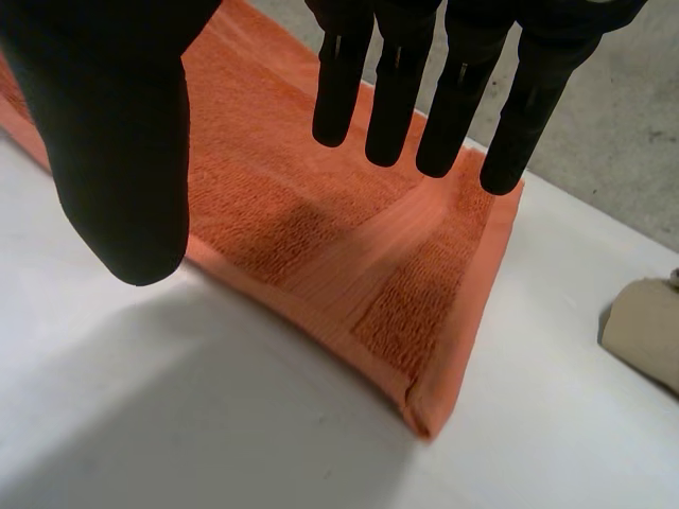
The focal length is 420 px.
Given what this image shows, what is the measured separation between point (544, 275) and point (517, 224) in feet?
0.273

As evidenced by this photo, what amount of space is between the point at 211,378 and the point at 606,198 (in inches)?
23.28

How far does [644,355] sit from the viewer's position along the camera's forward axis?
0.675 feet

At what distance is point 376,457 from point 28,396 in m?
0.087

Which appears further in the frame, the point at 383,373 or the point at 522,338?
the point at 522,338

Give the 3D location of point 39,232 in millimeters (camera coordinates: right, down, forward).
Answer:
(-93, -6, 130)

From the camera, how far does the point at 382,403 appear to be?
128mm

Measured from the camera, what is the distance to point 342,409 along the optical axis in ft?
0.397

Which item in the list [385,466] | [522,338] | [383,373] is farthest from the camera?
[522,338]

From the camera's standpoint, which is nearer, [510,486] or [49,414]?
[49,414]

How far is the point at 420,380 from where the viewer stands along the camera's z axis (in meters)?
0.143

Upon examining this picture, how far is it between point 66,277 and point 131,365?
0.036m

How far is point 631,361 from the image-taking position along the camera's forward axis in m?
0.210

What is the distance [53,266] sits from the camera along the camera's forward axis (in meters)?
0.122

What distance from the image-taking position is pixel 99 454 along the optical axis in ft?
0.297

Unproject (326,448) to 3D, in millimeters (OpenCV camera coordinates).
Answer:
(-3, 52, 111)

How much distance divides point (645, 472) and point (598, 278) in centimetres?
18.3

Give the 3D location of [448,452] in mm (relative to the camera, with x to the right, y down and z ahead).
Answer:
(34, 61, 125)

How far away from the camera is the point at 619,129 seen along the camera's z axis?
1.691 feet

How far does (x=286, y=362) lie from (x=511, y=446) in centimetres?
8.1

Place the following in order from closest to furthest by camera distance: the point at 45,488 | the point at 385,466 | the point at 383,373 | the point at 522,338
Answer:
1. the point at 45,488
2. the point at 385,466
3. the point at 383,373
4. the point at 522,338

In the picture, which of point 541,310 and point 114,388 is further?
point 541,310

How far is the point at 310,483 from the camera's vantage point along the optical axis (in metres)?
0.102
